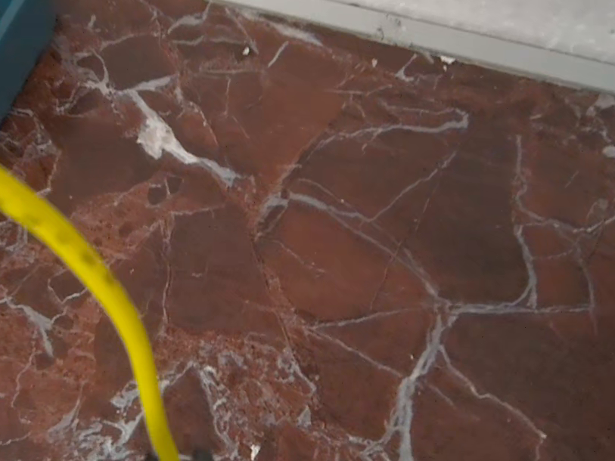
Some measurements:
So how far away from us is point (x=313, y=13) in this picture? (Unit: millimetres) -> around 349 mm
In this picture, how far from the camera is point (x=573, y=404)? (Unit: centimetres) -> around 30.4 cm
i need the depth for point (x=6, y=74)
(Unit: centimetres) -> around 24.2 cm
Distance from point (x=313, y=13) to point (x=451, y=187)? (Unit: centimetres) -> around 13.8 cm
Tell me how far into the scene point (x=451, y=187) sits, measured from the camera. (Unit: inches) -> around 12.7 in
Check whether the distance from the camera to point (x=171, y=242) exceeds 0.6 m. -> no
